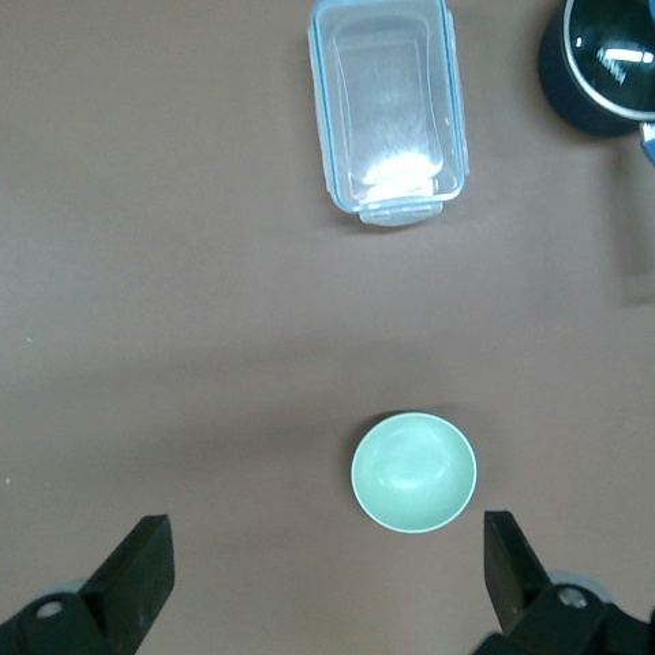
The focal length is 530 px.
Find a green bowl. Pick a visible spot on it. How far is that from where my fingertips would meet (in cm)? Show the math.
Where the fingertips would meet: pixel (328, 521), depth ~ 16.4 cm
Green bowl: pixel (412, 467), depth ~ 60.6 cm
Ahead = object depth - fingertip depth = 60.6 - 16.4 = 44.2 cm
Right of the fingertips ~ 6.7 cm
Down from the fingertips ~ 9.8 cm
Straight-line distance = sqrt(ahead**2 + right**2 + down**2) = sqrt(44.2**2 + 6.7**2 + 9.8**2) = 45.8 cm
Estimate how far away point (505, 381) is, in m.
0.600
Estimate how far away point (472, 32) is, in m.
0.557
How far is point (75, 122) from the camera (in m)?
0.566
